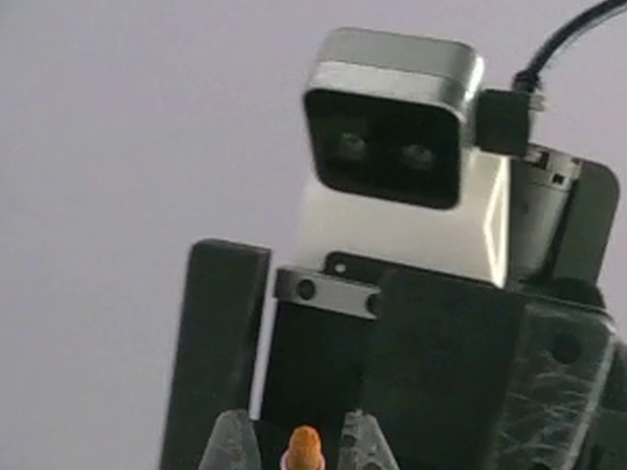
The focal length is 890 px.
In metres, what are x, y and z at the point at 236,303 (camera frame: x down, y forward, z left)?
(0.018, 0.232, 0.020)

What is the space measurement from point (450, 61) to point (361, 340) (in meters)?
0.079

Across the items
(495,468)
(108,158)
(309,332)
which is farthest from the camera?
(108,158)

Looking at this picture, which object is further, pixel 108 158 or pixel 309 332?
pixel 108 158

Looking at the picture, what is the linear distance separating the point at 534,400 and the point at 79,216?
0.609 meters

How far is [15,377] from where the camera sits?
76.5 cm

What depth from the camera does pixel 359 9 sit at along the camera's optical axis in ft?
2.425

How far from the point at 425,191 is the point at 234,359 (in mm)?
68

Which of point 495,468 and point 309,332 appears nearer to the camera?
point 495,468

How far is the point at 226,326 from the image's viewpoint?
0.757ft

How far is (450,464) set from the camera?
0.706ft

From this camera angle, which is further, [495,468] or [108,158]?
[108,158]

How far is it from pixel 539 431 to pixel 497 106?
0.082 m

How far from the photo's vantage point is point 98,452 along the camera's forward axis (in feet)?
2.483

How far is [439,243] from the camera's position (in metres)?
0.255

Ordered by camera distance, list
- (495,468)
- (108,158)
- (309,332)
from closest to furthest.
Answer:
(495,468) < (309,332) < (108,158)

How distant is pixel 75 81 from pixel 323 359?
574mm

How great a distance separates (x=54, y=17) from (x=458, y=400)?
64.1cm

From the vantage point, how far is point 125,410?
2.480 ft

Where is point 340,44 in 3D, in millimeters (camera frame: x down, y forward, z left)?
(-47, 228, -7)

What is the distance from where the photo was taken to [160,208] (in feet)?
2.481

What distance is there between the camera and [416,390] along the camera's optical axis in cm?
22.4

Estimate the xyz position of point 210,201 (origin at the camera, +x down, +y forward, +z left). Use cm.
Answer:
(-2.6, 75.2, 8.7)
